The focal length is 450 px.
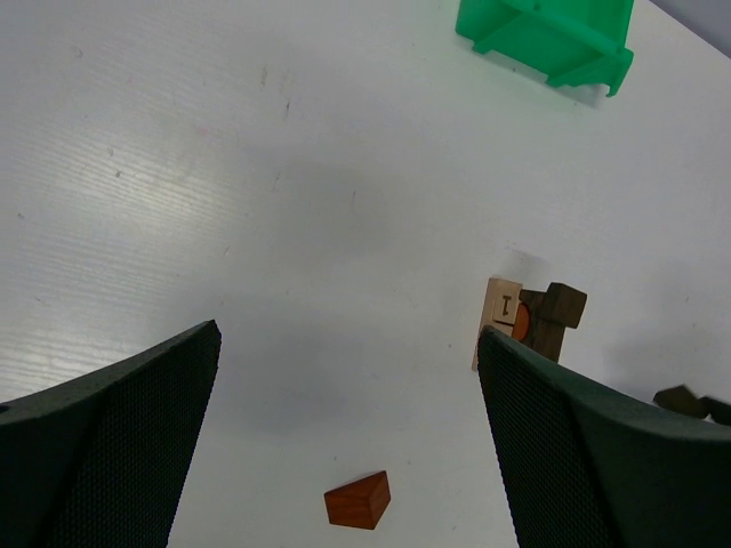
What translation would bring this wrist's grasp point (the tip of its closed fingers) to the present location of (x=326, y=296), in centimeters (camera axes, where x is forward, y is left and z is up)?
(21.8, 2.5, 0.2)

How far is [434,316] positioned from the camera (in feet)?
1.329

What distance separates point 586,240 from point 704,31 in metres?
0.302

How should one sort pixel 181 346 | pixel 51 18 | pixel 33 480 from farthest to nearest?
pixel 51 18 → pixel 181 346 → pixel 33 480

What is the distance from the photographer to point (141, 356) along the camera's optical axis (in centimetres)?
11.2

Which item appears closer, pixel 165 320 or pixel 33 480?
pixel 33 480

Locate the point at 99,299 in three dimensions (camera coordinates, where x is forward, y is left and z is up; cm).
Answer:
(30.9, 18.4, -1.6)

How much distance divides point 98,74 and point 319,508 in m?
0.371

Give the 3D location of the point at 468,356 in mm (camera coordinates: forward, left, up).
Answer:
(421, -99, -75)

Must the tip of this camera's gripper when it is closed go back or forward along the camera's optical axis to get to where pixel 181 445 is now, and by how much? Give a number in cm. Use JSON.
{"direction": "back", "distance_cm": 2.9}

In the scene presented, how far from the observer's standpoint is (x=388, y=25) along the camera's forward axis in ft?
1.226

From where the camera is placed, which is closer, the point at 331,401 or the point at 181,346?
the point at 181,346

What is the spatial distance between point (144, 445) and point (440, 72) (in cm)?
38.4

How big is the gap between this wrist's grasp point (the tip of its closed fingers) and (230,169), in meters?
0.230

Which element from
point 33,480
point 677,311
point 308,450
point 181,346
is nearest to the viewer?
point 33,480

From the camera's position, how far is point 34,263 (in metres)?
0.294

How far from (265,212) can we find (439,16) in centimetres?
23.3

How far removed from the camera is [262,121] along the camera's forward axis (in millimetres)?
341

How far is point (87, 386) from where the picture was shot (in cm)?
9.1

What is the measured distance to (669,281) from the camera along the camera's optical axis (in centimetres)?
51.4

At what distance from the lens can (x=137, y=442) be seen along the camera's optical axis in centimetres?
9.7

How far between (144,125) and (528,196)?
1.113 ft

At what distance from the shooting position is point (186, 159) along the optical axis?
32.4 centimetres

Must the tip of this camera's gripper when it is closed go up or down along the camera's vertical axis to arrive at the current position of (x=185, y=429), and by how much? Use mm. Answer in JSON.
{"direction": "down", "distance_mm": 24}

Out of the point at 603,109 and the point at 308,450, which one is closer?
the point at 308,450

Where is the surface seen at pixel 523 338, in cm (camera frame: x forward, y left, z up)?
(36.7, -13.1, -5.1)

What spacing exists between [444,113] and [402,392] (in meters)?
0.251
